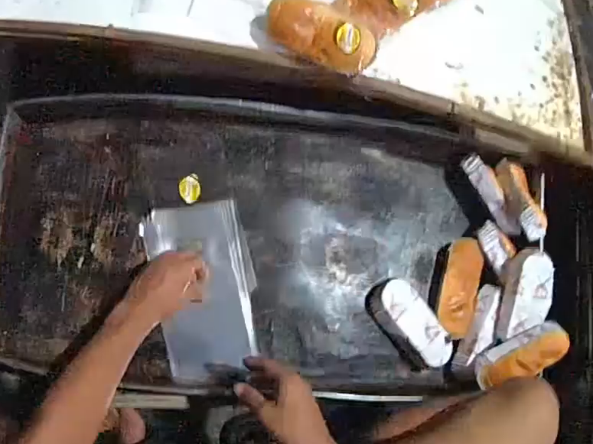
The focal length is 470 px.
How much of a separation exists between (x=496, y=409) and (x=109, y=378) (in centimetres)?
45.0

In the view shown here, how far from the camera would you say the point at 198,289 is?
23.26 inches

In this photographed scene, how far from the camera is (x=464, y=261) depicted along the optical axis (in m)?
0.666

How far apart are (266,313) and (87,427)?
0.967 ft

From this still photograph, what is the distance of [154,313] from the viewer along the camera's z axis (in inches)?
20.61

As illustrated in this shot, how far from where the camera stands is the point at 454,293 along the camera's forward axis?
0.653 metres

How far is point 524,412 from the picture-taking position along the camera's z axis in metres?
0.503

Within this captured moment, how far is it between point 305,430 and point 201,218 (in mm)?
328

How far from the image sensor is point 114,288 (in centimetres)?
59.5

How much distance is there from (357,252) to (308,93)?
0.822 feet

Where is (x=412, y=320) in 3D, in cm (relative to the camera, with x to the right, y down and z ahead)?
(15.9, 13.1, 62.0)

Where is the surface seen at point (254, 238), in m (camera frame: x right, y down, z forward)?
(-0.057, 0.023, 0.643)

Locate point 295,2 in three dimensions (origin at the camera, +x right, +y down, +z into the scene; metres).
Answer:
(0.004, -0.267, 0.530)

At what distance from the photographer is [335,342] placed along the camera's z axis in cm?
63.3

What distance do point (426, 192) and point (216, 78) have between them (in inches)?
14.33

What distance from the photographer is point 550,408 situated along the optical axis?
50.0 centimetres

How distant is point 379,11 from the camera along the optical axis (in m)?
0.549
